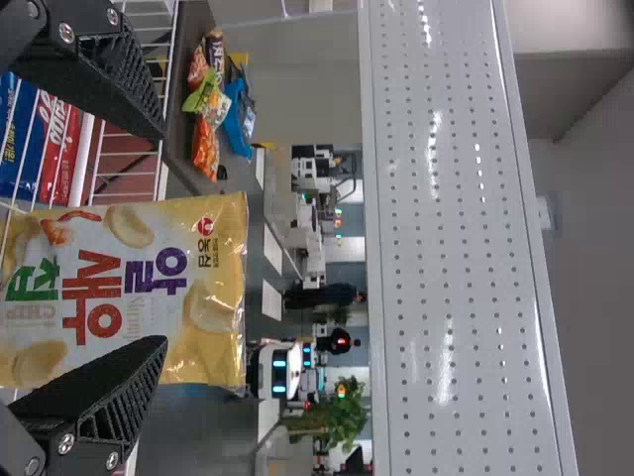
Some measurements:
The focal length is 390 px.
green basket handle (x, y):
Can't see any green basket handle.
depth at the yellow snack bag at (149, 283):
34.2 cm.
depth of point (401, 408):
37.7 cm.
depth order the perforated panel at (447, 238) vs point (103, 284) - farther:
The perforated panel at (447, 238).
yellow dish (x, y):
Not in view.
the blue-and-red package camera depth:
41.6 cm.
